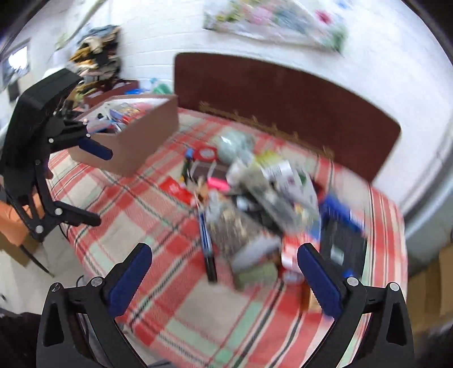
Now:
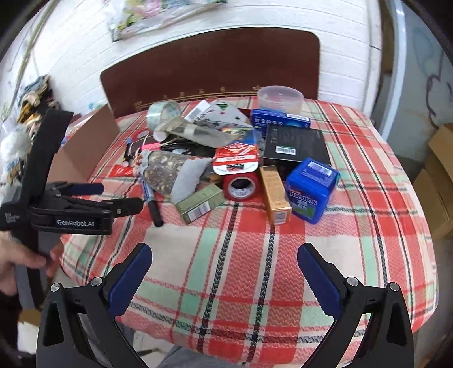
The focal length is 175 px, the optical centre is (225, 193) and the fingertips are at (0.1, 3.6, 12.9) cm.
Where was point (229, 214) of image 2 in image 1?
[274, 294]
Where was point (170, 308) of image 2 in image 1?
[205, 354]
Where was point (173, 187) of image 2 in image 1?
[239, 255]
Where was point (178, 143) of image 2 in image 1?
[247, 196]
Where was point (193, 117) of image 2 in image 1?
[272, 175]
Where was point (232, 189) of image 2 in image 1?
[285, 274]
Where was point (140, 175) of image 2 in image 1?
[198, 211]
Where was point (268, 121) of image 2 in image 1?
[333, 213]
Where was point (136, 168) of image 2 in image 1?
[196, 201]
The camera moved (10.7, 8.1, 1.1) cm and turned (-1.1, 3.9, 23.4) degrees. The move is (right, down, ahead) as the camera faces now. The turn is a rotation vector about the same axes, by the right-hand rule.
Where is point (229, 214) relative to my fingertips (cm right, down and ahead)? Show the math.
Match in image 1: (274, 294)
Lens distortion: too large to triangulate
Depth: about 22.3 cm
Right of the camera = (x - centre x) * depth / focal length = (229 - 225) * 22.3 / 175 = 0.5 cm
Down from the camera = (y - centre y) * depth / focal length = (214 - 193) * 22.3 / 175 = 2.7 cm
From the fingertips = (right, down, depth) - fingertips = (0.5, 2.7, 22.3) - (0.1, 3.6, 12.9) = (0.4, -0.9, 9.4) cm
Between the fingers? no
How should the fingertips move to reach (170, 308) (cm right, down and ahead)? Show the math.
Match in image 1: (205, 354)
Lens distortion: too large to triangulate
Depth: about 14.7 cm
Right of the camera: about -5.8 cm
Down from the camera: about 12.1 cm
From the fingertips = (right, down, depth) - fingertips = (-5.8, 12.1, 14.7) - (0.1, 3.6, 12.9) = (-5.9, 8.5, 1.8) cm
Between the fingers? no
